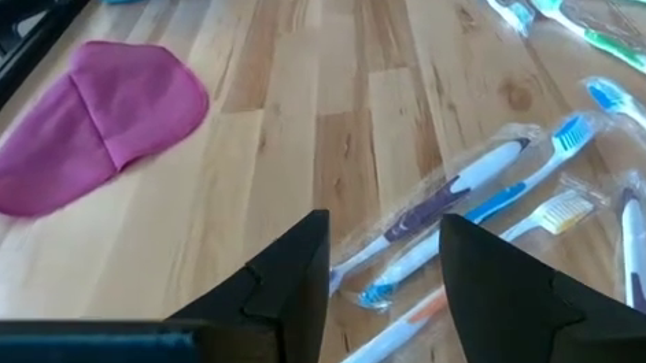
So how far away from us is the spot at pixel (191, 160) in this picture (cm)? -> Estimated at 34.2 centimeters.
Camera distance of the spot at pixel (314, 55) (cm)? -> Looks like 40.8 centimeters.
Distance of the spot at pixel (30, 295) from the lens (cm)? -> Around 28.7 centimeters.
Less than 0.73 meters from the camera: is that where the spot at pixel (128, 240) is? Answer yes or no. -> Yes.
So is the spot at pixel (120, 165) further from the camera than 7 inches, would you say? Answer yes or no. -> Yes.
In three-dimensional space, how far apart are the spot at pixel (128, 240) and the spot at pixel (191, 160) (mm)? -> They're about 74 millimeters apart.
